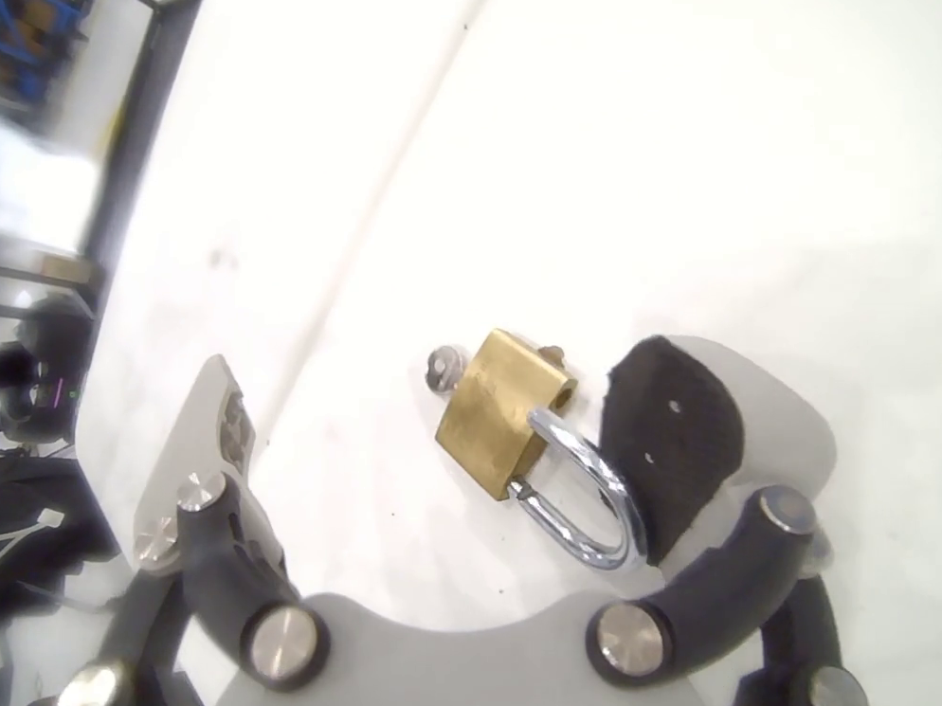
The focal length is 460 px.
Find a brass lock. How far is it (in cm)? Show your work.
Pixel: (486, 430)
Edge pixels: (447, 452), (533, 347)
Size in pixels = √((533 − 447)² + (452 − 347)²) = 136 px
Real size ≈ 4.6 cm
Depth = focal length × real size / size in pixels = 460 × 4.6 / 136 = 15.6 cm
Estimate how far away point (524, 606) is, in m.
0.142
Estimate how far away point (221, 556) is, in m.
0.074
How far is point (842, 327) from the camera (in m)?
0.106
